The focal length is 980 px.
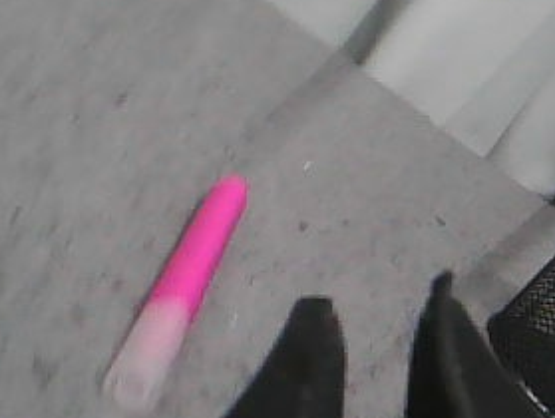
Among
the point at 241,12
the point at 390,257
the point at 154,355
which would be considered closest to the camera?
the point at 154,355

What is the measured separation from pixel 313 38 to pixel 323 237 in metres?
0.234

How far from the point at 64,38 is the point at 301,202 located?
0.443ft

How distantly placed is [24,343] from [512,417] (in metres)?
0.224

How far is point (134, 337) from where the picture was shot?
32.5 centimetres

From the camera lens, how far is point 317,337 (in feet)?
0.337

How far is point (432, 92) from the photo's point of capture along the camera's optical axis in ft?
2.275

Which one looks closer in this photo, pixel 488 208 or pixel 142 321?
pixel 142 321

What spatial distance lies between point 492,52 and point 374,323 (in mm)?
305

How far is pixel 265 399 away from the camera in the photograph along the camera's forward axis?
0.091 metres

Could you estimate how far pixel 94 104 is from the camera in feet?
1.390

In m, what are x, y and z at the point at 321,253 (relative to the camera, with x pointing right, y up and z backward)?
(0.020, -0.021, -0.458)

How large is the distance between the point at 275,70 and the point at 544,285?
0.721 ft

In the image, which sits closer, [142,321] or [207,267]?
[142,321]

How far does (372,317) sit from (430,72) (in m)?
0.291

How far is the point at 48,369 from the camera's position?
11.43 inches

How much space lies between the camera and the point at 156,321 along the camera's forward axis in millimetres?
330

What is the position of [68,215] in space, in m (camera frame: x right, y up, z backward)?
(-0.072, -0.002, -0.353)

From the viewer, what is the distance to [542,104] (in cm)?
75.2

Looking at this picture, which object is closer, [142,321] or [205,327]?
[142,321]

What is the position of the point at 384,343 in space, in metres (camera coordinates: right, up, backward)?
(0.047, -0.058, -0.431)

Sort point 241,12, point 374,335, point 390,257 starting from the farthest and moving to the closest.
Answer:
point 241,12, point 390,257, point 374,335

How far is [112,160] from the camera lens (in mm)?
398
